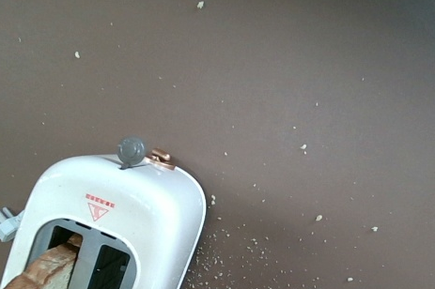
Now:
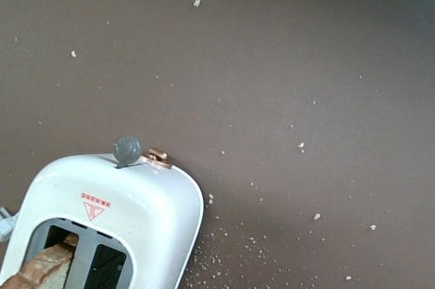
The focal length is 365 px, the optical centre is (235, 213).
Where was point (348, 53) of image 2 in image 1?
[350, 55]
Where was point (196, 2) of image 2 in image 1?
[200, 4]
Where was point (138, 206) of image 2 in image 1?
[142, 207]
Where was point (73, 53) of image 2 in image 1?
[77, 54]
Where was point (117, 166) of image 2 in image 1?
[121, 167]
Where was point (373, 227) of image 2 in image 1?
[375, 229]
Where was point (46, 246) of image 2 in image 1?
[50, 246]
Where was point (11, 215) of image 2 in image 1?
[14, 215]
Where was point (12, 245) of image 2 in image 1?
[16, 245]
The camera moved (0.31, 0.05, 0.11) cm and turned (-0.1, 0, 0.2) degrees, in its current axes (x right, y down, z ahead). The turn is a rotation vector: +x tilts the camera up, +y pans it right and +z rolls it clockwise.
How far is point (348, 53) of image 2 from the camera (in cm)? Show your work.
In image 1: (350, 55)
Lens distortion: small
Without the rotation = (350, 55) rotated by (0.1, 0, -0.2) degrees = (350, 54)
Shift in x = 350 - 348 = 2 px, too small to triangulate
Depth: about 40.7 cm
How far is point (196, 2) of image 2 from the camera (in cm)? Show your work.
In image 1: (200, 4)
Lens distortion: small
Without the rotation = (200, 4) rotated by (0.1, 0, -0.2) degrees = (199, 3)
Shift in x = 199 - 196 = 3 px, too small to triangulate
Depth: about 40.6 cm
